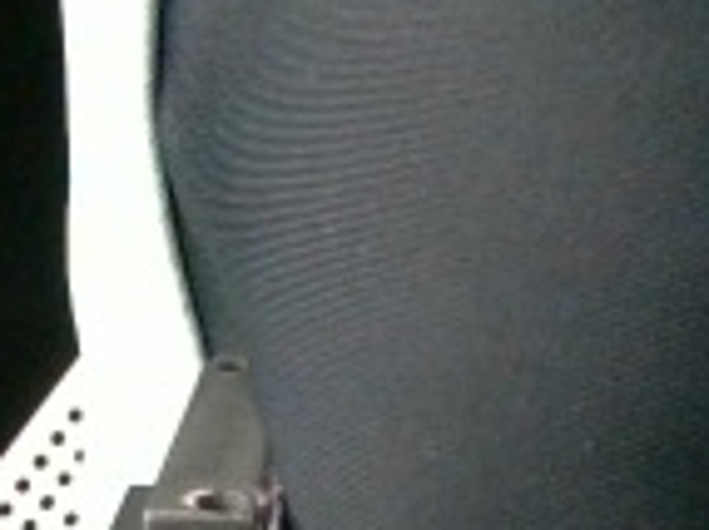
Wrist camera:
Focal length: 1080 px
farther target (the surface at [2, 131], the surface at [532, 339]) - The surface at [2, 131].
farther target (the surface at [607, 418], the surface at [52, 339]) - The surface at [52, 339].
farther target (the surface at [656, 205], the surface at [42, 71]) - The surface at [42, 71].
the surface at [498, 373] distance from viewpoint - 0.064 m.
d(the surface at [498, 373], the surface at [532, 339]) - 0.003 m.
